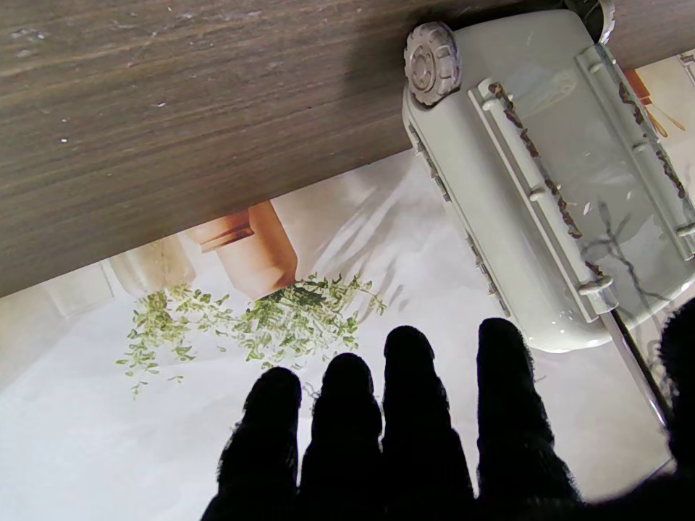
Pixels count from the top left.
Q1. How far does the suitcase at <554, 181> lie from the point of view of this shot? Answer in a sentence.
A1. The range from the camera to the suitcase at <554, 181> is 28.2cm.

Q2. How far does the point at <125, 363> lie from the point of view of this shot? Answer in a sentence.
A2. The range from the camera to the point at <125, 363> is 44.9cm.

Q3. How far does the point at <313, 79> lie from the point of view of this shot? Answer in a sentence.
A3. The range from the camera to the point at <313, 79> is 31.5cm.

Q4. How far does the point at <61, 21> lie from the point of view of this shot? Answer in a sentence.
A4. The range from the camera to the point at <61, 21> is 19.3cm.

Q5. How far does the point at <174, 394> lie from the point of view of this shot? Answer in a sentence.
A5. The range from the camera to the point at <174, 394> is 44.9cm.

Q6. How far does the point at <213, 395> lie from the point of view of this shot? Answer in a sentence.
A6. The range from the camera to the point at <213, 395> is 45.5cm.

